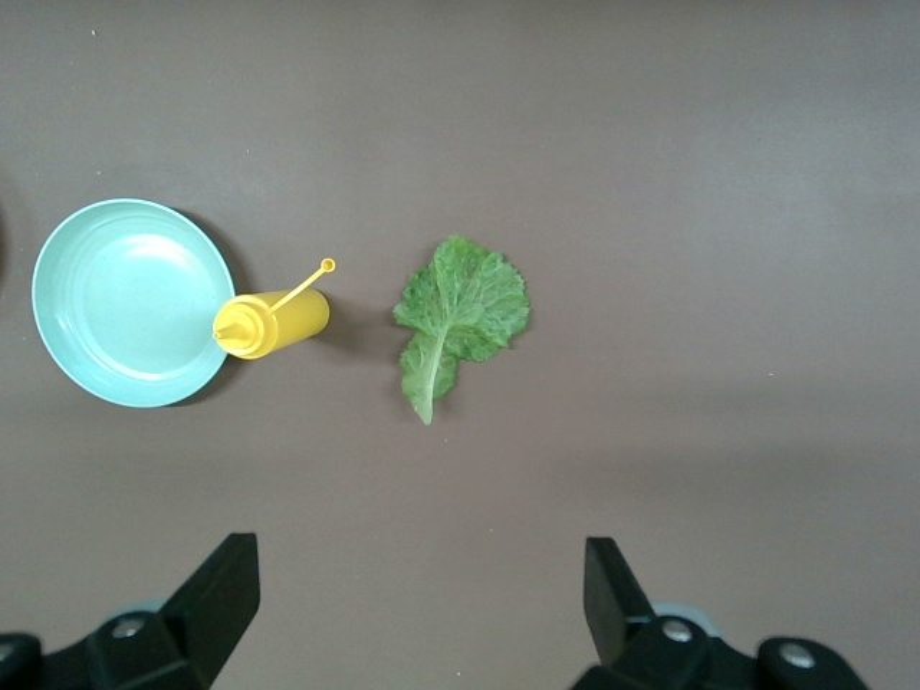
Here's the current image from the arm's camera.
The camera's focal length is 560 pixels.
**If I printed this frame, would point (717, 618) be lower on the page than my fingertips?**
Yes.

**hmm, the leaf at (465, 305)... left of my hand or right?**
Hmm, right.

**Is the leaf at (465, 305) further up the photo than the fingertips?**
Yes.

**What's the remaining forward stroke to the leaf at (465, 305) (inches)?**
14in or so.

